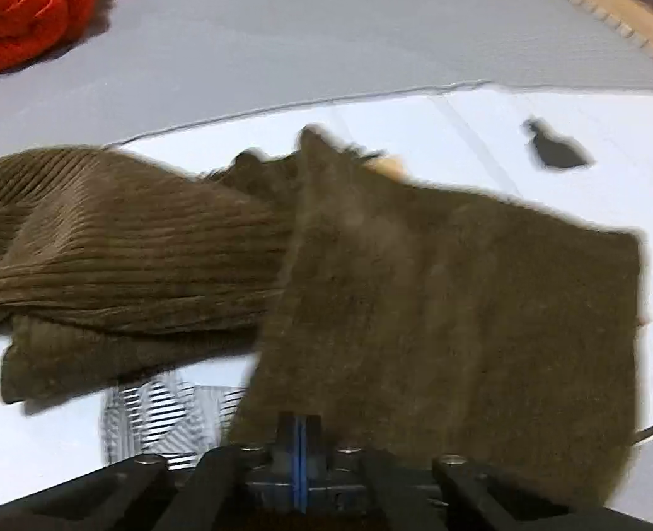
| distance camera to the pale printed sheet at (527, 138) | 34.6 cm |
| depth to pixel (60, 394) | 20.9 cm |
| camera range gap pixel (513, 323) over pixel (140, 517) | 15.4 cm |
| the bed at (306, 31) depth estimate | 48.7 cm |
| pixel (441, 477) or pixel (67, 354) in front | pixel (441, 477) |
| pixel (129, 518)-pixel (136, 196) closer to camera | pixel (129, 518) |
